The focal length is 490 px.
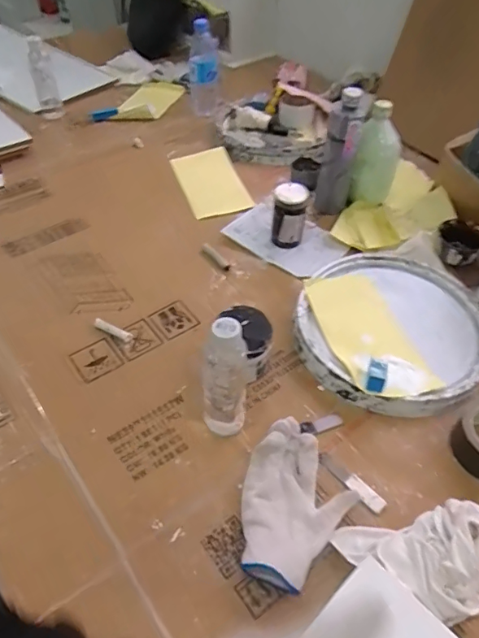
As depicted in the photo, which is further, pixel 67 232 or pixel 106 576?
pixel 67 232

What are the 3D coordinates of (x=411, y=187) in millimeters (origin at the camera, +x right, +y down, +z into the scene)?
(332, -254, 951)

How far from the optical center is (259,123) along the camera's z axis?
1.10 meters

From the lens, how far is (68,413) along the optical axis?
0.66 metres

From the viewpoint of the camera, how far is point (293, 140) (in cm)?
109.3

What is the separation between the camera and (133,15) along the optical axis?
4.291 ft

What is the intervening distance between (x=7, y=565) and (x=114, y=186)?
0.74 metres

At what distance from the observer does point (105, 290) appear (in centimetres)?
80.6

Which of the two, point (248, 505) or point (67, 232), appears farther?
point (67, 232)

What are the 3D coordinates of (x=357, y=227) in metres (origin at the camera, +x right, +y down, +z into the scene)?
(0.215, -0.168, 0.901)

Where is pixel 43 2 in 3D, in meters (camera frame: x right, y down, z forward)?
(-0.636, -1.027, 1.610)

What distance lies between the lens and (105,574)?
1.725 feet

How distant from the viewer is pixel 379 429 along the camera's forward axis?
0.66 meters

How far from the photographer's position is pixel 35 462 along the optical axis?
62.1 centimetres

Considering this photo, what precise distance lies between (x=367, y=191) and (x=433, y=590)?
68.9 cm

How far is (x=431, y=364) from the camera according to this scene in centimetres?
71.3

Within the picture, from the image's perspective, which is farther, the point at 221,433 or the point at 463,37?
the point at 463,37

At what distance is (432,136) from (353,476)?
0.80 metres

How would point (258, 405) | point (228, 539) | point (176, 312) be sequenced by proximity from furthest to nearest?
point (176, 312) → point (258, 405) → point (228, 539)

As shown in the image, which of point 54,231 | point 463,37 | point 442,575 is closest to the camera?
point 442,575

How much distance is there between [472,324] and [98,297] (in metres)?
0.58

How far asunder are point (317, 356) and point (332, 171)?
0.37 m

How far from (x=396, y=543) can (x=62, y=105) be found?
44.56 inches
